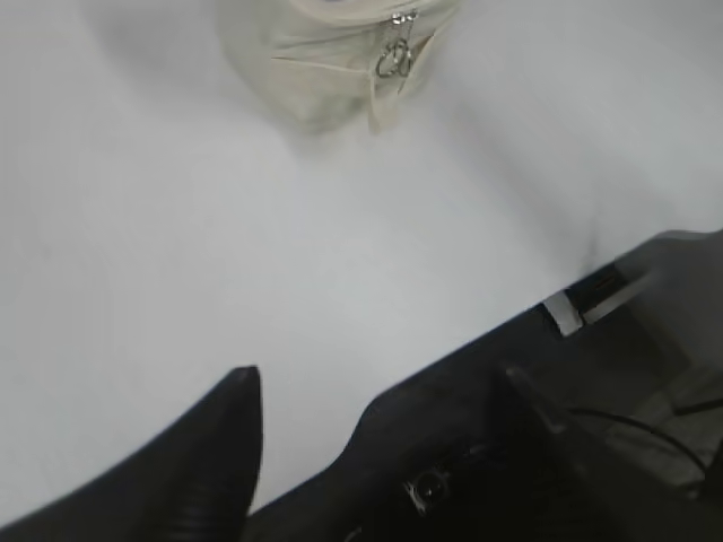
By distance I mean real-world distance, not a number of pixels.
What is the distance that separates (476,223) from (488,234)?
11 mm

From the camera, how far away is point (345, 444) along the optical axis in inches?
12.35

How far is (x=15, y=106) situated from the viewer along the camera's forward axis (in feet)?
1.25

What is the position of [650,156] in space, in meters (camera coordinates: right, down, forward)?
(0.221, -0.076, 0.432)

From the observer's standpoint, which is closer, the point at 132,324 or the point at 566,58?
the point at 132,324

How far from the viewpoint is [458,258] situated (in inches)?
14.58

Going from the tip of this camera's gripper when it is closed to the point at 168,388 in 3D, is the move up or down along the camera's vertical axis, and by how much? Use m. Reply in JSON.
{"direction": "down", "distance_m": 0.043}

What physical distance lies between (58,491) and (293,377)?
0.13m

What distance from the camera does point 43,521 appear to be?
0.07 meters

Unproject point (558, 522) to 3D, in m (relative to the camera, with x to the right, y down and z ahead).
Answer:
(0.028, 0.038, 0.080)

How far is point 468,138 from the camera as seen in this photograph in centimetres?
41.2

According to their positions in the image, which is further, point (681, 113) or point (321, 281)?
point (681, 113)

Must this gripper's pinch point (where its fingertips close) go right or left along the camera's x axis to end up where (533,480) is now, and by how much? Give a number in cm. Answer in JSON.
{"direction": "right", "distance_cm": 2.5}

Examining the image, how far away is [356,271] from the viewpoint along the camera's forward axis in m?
0.36

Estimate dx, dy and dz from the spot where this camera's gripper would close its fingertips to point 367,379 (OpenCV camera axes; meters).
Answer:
(0.000, 0.042, 0.210)

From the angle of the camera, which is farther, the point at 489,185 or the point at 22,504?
the point at 489,185

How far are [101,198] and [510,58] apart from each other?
325mm

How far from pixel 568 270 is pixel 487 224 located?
63mm

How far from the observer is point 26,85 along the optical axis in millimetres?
387

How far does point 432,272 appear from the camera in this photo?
36.4 centimetres

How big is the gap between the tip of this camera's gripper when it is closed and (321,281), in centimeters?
23.5

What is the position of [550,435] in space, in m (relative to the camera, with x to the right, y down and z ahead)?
(0.029, 0.028, 0.088)

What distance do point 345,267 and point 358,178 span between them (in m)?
0.07

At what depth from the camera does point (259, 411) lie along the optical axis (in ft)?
0.37
